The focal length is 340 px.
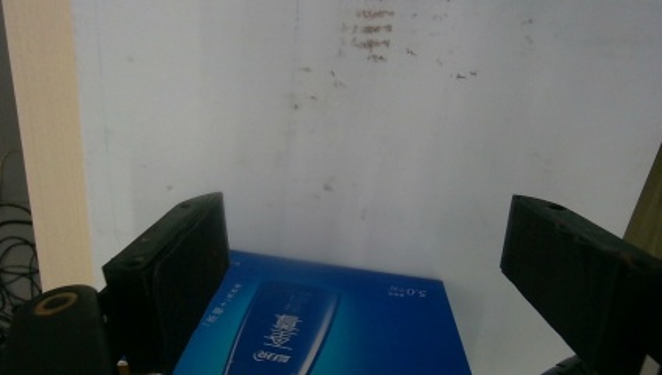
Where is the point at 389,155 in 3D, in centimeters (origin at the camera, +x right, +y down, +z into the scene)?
(5.0, -2.8, 29.3)

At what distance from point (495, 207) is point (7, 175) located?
1.47 metres

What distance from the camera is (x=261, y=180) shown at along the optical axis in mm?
315

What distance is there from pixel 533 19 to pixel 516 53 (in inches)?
1.02

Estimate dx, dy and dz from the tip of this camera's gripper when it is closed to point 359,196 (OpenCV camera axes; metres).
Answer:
(0.016, 0.000, 0.192)

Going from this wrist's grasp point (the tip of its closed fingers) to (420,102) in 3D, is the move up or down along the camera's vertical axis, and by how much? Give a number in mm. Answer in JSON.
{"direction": "up", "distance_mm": 78}

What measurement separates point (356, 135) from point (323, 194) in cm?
6.1

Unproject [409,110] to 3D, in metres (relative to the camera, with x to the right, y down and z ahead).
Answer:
(0.065, -0.065, 0.281)

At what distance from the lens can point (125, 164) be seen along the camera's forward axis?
13.01 inches

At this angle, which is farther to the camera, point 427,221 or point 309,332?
point 427,221

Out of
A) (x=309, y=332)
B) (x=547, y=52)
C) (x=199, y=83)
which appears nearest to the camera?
(x=309, y=332)

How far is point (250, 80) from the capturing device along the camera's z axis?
0.29m

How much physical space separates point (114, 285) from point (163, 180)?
0.30m

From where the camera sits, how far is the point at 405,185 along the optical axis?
298 mm

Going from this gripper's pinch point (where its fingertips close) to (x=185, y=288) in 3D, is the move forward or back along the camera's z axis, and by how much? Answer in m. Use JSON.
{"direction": "back", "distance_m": 0.040}

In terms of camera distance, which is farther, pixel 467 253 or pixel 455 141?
pixel 467 253

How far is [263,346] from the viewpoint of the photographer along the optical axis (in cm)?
21.3

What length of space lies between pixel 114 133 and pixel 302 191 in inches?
7.46

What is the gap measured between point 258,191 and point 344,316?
0.14 meters

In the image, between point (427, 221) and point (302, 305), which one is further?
point (427, 221)

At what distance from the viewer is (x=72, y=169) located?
341 millimetres

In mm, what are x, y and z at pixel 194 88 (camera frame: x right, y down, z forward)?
(-122, -89, 301)

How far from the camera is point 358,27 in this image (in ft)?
0.89

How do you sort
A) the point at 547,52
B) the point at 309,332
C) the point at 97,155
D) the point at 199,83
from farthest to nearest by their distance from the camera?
the point at 97,155 → the point at 199,83 → the point at 547,52 → the point at 309,332

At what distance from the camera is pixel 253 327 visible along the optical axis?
229 mm

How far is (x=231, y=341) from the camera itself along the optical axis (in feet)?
0.70

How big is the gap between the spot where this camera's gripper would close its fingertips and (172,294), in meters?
0.06
